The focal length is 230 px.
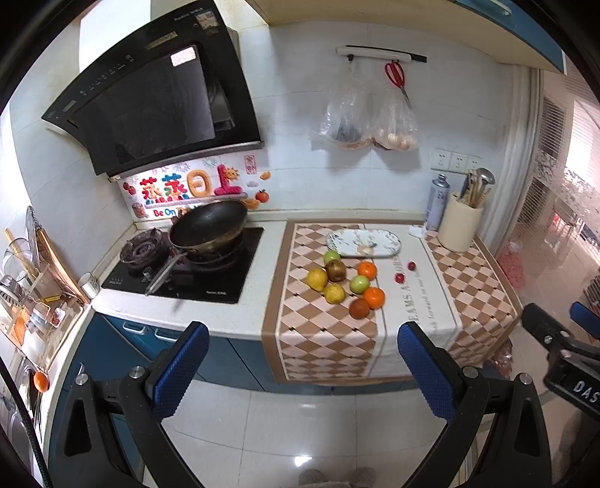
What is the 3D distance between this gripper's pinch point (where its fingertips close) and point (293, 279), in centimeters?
59.1

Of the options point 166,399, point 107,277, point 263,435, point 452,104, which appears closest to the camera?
point 166,399

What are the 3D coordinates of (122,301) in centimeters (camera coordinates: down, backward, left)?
(17.6, -66.2, 67.8)

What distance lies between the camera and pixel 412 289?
0.647 metres

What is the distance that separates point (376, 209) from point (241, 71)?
2.435 ft

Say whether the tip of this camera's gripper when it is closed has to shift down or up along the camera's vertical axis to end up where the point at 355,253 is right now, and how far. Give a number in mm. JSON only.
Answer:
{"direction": "up", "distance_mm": 41}

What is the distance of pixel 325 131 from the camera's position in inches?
24.39

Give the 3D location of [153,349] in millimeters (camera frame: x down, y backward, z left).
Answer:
(428, -823, 673)

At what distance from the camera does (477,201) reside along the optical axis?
640 mm

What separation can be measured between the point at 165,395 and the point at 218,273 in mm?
729

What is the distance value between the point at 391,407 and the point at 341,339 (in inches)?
32.40

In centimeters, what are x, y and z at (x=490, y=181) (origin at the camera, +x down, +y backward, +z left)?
(-26.6, -59.4, -68.1)

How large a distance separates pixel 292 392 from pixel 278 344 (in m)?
0.657

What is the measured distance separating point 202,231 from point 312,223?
0.450 m

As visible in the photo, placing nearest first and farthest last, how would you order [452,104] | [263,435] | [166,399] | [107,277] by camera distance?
[166,399] → [452,104] → [107,277] → [263,435]

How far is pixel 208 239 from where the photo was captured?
2.705 feet

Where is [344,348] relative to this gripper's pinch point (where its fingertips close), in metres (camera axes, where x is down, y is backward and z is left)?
(0.217, -0.448, -0.115)

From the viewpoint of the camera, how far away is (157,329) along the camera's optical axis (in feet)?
2.138

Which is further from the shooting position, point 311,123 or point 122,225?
point 122,225

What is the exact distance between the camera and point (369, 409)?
98.6cm

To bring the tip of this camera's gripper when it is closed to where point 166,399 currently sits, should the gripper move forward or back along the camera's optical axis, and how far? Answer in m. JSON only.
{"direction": "back", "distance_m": 0.067}

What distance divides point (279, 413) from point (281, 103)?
1.406 meters

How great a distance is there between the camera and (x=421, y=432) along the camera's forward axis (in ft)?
2.698

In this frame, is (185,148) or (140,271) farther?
(140,271)

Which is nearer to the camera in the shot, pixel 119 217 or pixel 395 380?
pixel 395 380

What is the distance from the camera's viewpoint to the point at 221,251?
729 millimetres

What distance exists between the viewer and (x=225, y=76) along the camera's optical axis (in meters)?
0.472
